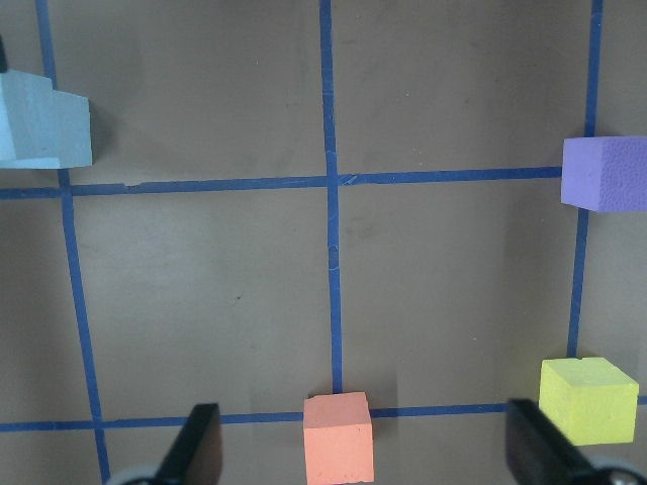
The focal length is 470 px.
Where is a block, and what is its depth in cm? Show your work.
Position in the image: (587, 396)
Opposite edges: (588, 358), (588, 444)
Apparent size = 444 − 358 = 86 px
True size ≈ 8.1 cm
Distance from the camera = focal length × true size ÷ apparent size = 470 × 8.1 ÷ 86 = 44.3 cm
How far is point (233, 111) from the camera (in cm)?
41.9
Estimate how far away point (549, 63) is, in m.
0.416
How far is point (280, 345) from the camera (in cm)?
46.1
